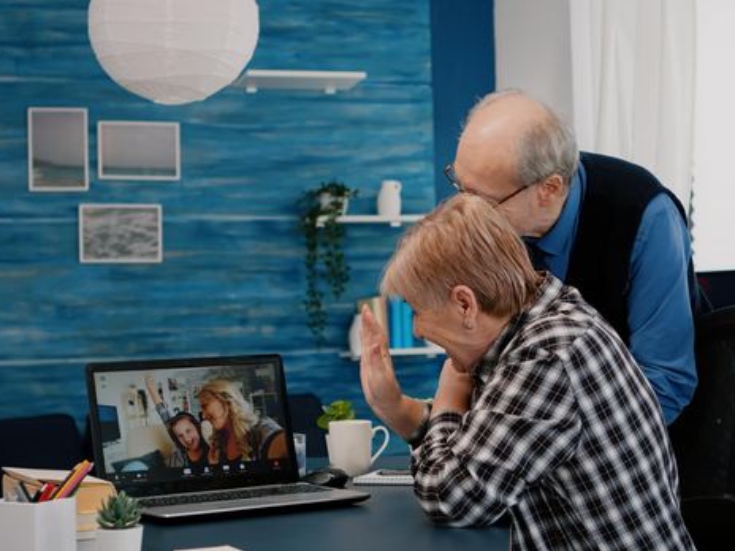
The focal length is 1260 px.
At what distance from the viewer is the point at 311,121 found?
215 inches

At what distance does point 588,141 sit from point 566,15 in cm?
64

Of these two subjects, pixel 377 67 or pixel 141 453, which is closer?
pixel 141 453

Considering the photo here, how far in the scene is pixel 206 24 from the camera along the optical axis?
3390mm

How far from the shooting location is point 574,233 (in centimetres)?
248

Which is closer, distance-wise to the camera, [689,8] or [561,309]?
[561,309]

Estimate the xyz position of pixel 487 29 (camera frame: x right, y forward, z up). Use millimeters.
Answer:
(549, 5760, 1130)

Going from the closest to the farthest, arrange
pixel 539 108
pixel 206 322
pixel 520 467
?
pixel 520 467, pixel 539 108, pixel 206 322

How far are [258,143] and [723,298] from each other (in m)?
2.38

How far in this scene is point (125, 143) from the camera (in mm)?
5271

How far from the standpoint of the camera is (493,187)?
7.56 ft

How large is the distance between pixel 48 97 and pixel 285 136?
998 mm

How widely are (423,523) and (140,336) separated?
133 inches

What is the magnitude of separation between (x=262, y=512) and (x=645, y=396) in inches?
30.3

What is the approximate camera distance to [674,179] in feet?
14.1

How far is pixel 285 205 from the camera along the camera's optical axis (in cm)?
542

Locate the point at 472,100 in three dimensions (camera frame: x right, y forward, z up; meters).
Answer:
(0.48, 5.71, 0.80)

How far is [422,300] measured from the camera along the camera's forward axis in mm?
1830

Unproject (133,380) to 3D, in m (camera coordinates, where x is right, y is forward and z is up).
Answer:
(-0.45, 2.45, -0.20)

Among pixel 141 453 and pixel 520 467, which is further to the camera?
pixel 141 453

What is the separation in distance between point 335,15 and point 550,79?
98 cm

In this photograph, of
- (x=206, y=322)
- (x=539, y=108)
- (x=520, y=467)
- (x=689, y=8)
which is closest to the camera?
(x=520, y=467)

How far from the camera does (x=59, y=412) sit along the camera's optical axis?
517cm
